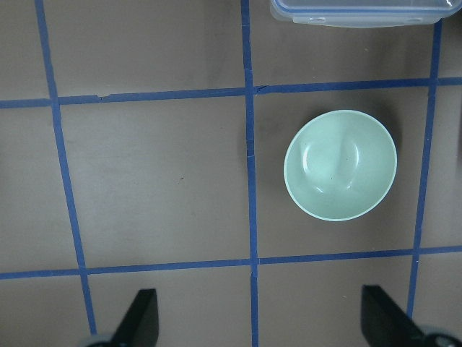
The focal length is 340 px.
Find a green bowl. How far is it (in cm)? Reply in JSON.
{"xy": [341, 163], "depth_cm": 44.7}
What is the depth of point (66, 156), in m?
0.44
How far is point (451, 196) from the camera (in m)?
0.47
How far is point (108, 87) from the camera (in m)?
0.42
